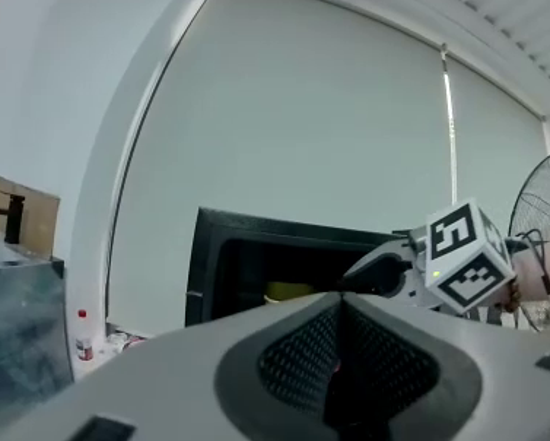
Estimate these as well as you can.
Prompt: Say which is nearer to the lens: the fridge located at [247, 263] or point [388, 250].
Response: point [388, 250]

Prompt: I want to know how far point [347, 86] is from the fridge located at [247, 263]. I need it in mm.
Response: 1074

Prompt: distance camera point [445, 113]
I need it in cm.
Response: 103.3

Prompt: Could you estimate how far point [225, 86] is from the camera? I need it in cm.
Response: 96.9

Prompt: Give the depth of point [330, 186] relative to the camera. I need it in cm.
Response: 98.5

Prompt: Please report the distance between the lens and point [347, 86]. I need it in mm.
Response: 997

